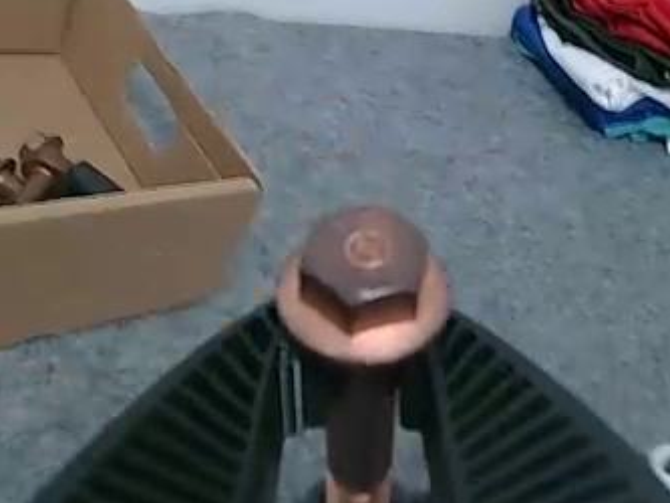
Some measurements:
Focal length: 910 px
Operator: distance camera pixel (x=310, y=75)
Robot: 0.581 metres.
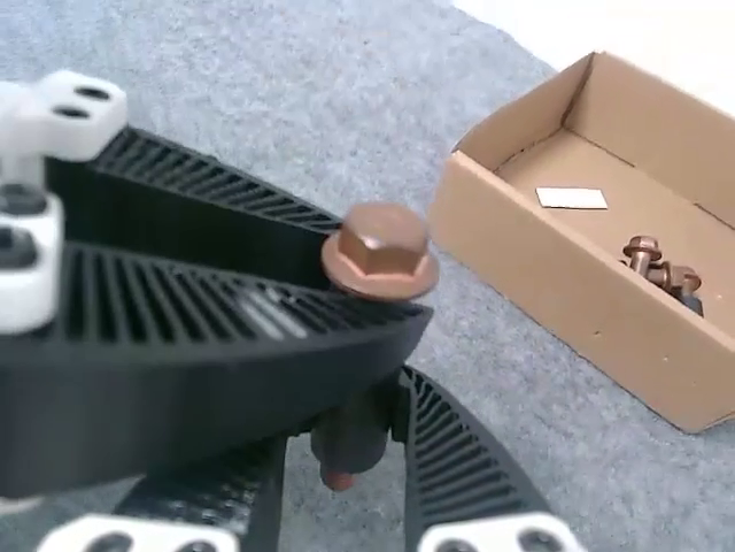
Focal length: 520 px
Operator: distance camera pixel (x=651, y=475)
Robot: 0.260 metres.
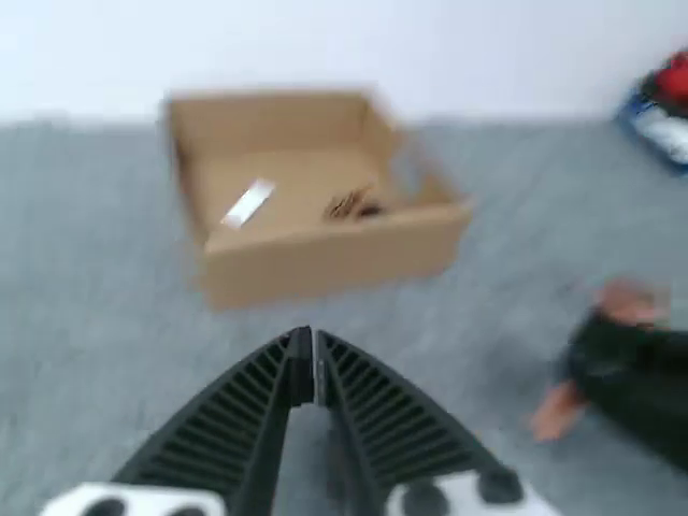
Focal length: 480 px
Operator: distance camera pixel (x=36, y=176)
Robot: 0.386 metres.
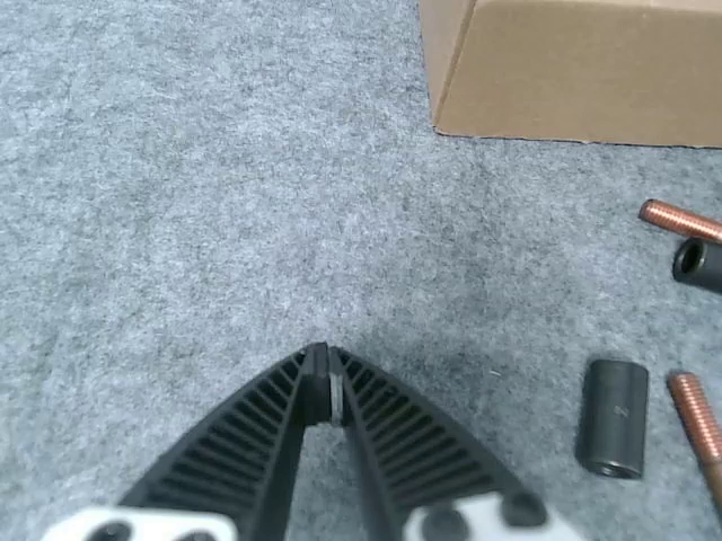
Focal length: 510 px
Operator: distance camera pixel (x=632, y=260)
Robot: 0.199 metres.
